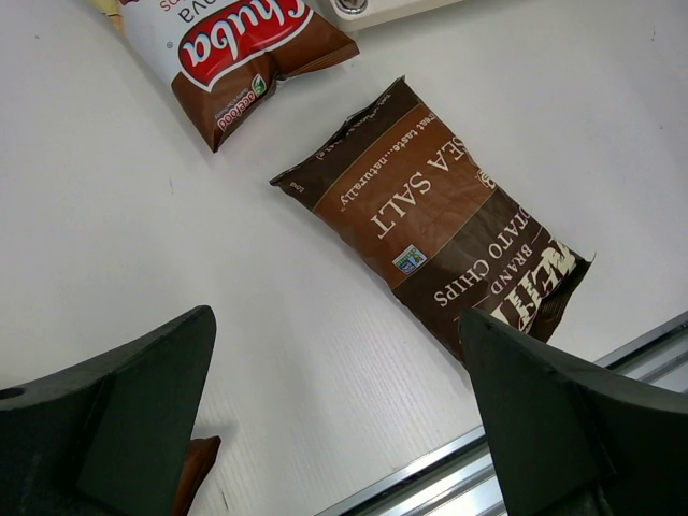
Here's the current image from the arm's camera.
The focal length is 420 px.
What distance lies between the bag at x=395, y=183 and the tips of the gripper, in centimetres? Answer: 21.8
